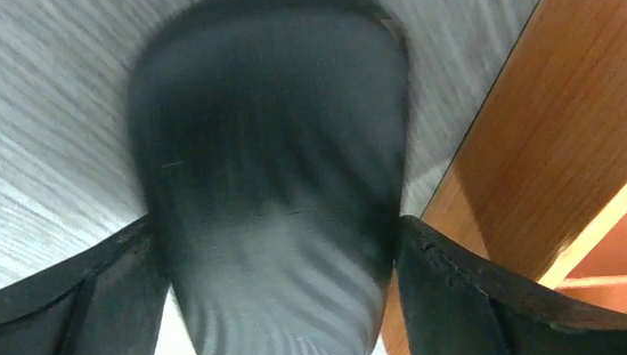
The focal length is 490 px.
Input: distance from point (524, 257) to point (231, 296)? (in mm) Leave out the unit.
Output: 76
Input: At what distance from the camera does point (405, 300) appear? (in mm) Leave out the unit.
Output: 135
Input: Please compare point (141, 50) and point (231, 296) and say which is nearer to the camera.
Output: point (141, 50)
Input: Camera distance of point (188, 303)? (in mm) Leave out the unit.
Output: 136
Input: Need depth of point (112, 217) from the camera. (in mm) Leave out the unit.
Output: 142
